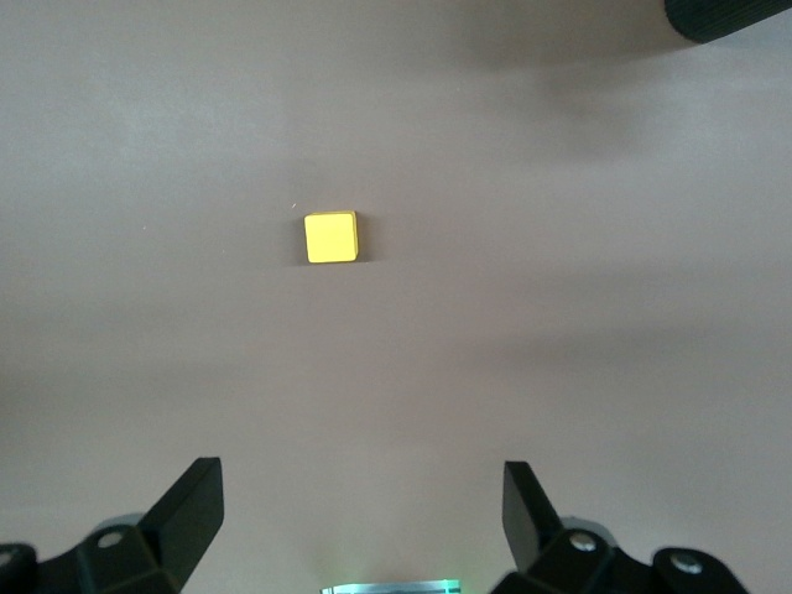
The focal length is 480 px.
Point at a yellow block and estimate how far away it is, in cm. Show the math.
Position in the image: (332, 236)
Opposite edges: (306, 239), (358, 235)
Size in the image = sqrt((358 - 306)^2 + (239 - 235)^2) = 52 px
Physical size ≈ 5.4 cm
Distance = focal length * physical size / size in the image = 480 * 5.4 / 52 = 49.8 cm
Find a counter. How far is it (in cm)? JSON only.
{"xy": [557, 309], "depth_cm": 57.3}
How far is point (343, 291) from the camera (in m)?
0.56
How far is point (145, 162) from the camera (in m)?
0.53
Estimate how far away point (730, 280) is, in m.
0.57
